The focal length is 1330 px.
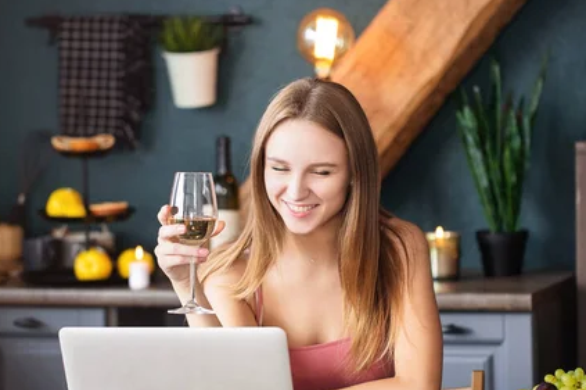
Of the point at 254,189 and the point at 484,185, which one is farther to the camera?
the point at 484,185

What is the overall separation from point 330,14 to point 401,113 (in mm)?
397

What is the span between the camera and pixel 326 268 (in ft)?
8.89

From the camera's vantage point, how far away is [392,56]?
429 centimetres

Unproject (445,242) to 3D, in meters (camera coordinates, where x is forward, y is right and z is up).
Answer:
(4.09, 0.47, -0.14)

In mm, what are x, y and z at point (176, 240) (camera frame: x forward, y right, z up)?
(2220, -194, -76)

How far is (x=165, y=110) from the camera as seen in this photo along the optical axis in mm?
4720

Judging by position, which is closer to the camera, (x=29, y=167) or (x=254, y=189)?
(x=254, y=189)

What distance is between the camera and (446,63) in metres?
4.24

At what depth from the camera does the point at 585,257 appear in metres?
4.11

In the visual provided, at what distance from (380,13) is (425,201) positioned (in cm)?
67

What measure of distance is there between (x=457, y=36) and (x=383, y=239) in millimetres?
1706

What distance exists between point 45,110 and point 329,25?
3.81 ft

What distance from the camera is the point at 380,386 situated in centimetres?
240

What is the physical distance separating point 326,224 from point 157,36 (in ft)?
7.29

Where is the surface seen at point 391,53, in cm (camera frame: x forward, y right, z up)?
(429, 32, 45)

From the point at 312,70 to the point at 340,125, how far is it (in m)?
2.08

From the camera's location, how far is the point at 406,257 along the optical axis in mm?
2602

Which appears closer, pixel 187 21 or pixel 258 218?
pixel 258 218

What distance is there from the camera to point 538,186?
14.7 ft

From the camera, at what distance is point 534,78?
4.47m
